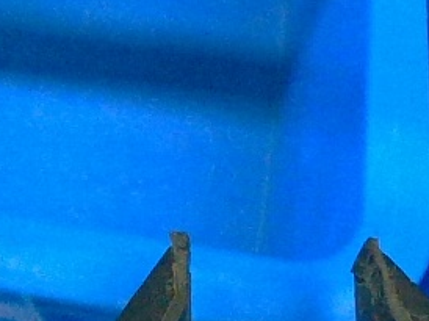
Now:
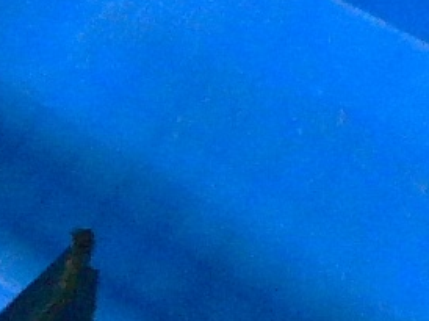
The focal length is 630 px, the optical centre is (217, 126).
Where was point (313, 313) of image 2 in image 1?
[3, 21]
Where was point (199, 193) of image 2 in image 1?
out of view
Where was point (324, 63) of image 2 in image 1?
out of view
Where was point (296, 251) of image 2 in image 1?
out of view
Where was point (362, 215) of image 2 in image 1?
out of view
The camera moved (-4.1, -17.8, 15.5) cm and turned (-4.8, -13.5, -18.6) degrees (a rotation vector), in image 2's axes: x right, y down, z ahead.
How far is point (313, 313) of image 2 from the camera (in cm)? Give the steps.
Same point in image 1: (3, 21)
Lens distortion: small
With the camera's turn undone = (3, 21) rotated by (4.8, 13.5, 18.6) degrees = (205, -66)
Shift in y = -66 - 313 = -379 px
Pixels from centre = -66 - 126 = -192 px
Depth = (focal length · move down - pixels from centre · move ahead) / shift = (630 · (-17.8) - (-192) · 15.5) / (-379) = (-11214 - (-2976)) / (-379) = -8238 / (-379) = 21.7 cm
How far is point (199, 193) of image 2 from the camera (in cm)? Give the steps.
Same point in image 1: out of view, so can't triangulate
Depth ≈ 23.3 cm
